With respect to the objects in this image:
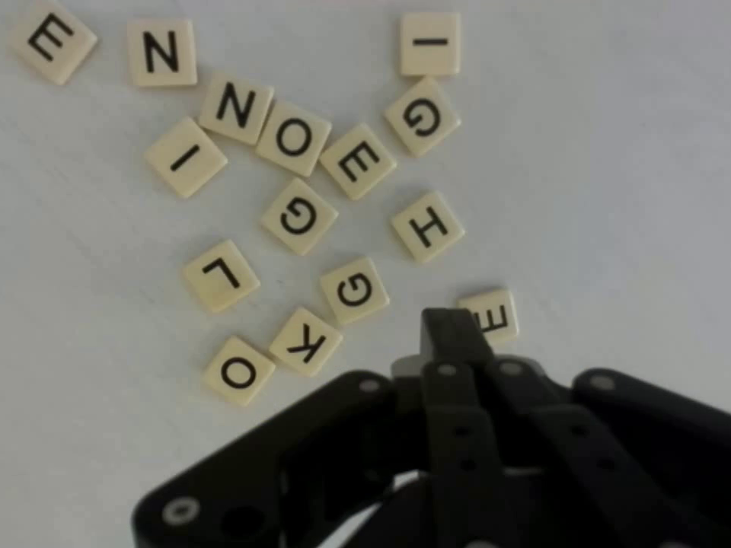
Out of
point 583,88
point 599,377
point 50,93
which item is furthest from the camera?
point 583,88

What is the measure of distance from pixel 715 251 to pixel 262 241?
16.1cm

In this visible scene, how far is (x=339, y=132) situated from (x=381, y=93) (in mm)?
18

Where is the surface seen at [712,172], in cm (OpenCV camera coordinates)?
(12.1, -3.5, 19.9)

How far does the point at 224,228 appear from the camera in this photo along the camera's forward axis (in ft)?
0.591

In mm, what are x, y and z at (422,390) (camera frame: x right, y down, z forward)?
(12, 25, 121)

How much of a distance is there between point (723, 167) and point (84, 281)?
22.0 cm

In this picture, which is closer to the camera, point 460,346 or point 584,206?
point 460,346

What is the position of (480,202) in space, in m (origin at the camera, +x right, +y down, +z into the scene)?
(0.039, -0.024, 0.190)

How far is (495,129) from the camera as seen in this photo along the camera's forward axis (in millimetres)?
186

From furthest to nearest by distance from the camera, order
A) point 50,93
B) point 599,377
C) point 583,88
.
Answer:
point 583,88 → point 50,93 → point 599,377

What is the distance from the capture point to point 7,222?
17.2 cm

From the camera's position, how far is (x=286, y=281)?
187 millimetres

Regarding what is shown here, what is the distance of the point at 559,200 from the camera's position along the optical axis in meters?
0.194

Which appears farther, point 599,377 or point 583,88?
point 583,88

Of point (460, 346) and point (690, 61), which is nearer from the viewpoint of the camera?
point (460, 346)

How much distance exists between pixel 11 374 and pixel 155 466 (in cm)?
5.7

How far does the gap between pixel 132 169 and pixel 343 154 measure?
6.6 cm

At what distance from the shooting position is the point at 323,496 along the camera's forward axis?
10.8cm

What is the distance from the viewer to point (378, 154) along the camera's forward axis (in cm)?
17.9

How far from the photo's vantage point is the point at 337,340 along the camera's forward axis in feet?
0.632

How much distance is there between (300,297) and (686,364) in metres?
0.147

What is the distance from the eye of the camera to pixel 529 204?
7.58 inches
